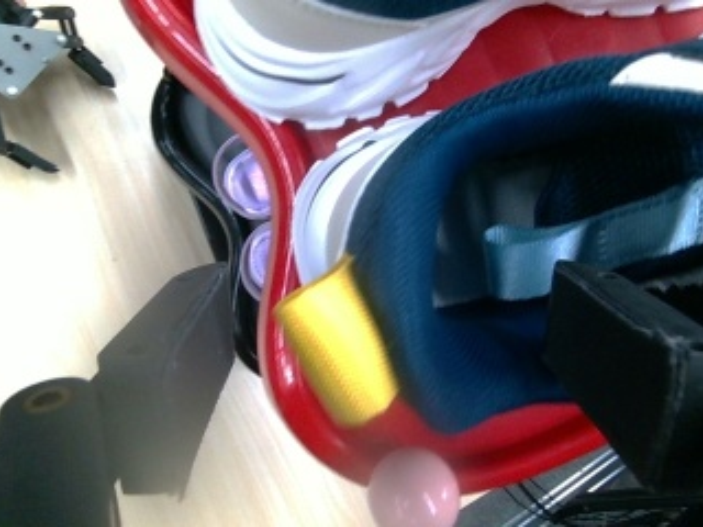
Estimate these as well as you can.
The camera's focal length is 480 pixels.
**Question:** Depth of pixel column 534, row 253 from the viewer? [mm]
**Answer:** Close to 132 mm.

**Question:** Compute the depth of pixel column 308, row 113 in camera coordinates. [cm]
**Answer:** The camera is 16.7 cm from pixel column 308, row 113.

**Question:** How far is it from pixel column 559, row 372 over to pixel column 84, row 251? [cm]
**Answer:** About 45.0 cm.

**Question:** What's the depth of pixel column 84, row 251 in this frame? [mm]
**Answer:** Depth: 437 mm.

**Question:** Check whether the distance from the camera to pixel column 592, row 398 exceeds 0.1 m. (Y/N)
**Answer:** N

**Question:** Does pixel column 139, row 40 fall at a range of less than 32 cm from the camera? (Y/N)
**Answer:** N

